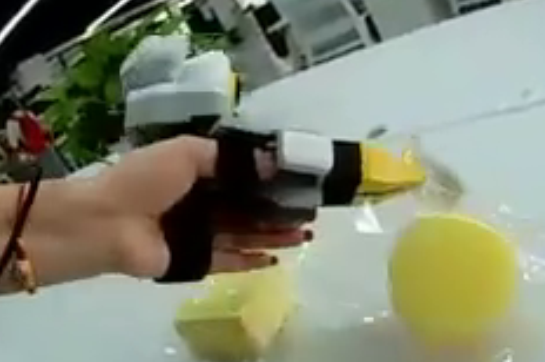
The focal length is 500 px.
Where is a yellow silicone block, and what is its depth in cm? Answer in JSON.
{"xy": [233, 323], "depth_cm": 37.8}
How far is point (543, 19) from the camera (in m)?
0.710
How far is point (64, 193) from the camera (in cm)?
24.4
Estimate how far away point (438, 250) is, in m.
0.274
